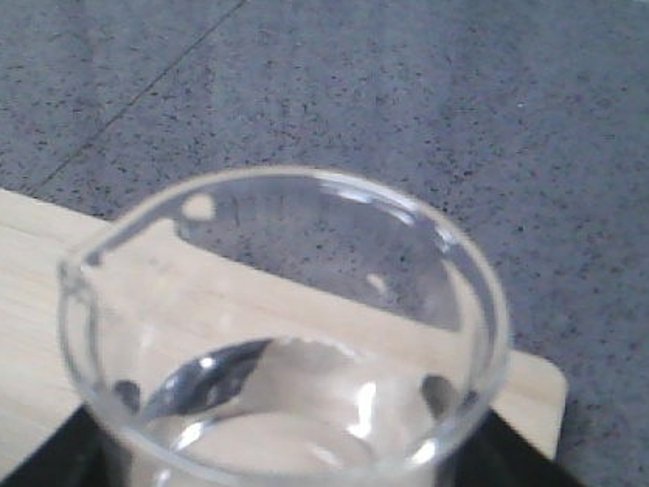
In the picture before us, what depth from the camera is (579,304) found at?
28.1 cm

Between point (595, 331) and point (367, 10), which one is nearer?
point (595, 331)

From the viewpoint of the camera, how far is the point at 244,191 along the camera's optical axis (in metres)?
0.102

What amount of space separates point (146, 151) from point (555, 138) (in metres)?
0.188

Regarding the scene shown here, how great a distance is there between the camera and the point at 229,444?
0.416ft

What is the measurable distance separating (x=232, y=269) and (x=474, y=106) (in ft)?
0.953

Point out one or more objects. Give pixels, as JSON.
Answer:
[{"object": "clear glass beaker", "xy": [280, 385]}]

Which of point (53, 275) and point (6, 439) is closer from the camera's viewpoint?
point (6, 439)

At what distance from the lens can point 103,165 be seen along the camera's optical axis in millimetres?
329

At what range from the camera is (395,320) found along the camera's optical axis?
0.121 meters

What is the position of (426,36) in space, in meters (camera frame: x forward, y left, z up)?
(0.430, -0.057, 0.117)

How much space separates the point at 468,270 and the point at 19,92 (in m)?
0.234

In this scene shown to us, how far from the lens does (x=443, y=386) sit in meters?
0.110

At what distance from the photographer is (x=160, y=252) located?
100 mm

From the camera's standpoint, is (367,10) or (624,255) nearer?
(624,255)

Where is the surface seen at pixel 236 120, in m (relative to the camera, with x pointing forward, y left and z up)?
(0.360, 0.042, 0.059)

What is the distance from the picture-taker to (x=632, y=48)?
0.425 metres

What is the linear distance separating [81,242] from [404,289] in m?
0.179
